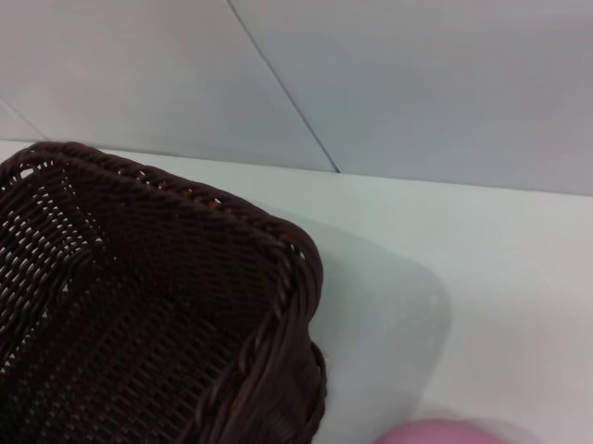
From where the picture was taken, pixel 384,259 is about 427 millimeters away.
The image puts pixel 419,65 at a depth of 340 millimeters.
From where the picture was taken, pixel 455,160 is about 404 millimeters away.
The Euclidean distance from pixel 486,131 to pixel 18,28 measures 362 millimeters.
Looking through the camera, pixel 334,305 is about 418 millimeters away.
Measured from the camera, the closer of pixel 18,28 and pixel 486,131 is pixel 486,131.
From where the picture was taken, pixel 508,104 is about 340 millimeters away.
Pixel 455,160 lies at a distance from pixel 384,259 of about 90 millimeters.
